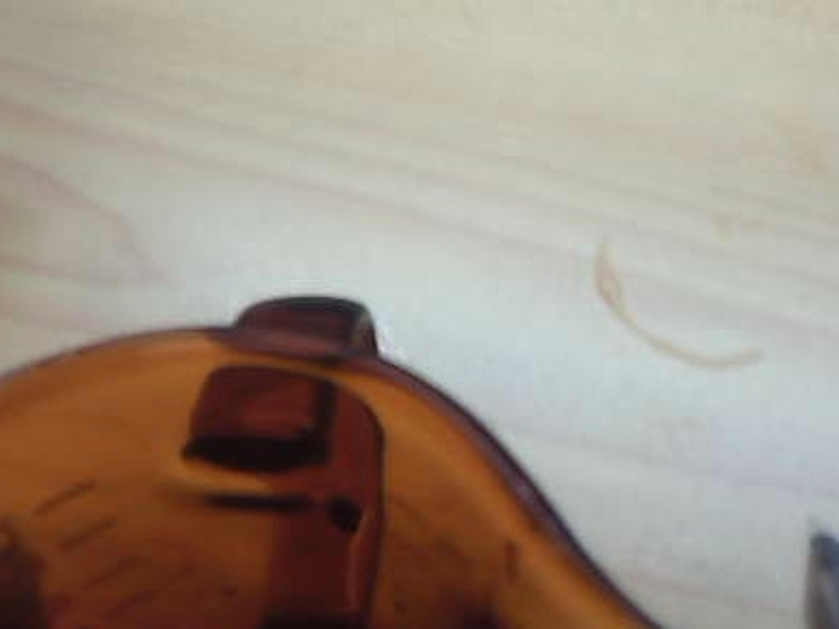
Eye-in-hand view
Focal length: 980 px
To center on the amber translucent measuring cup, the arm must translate left.
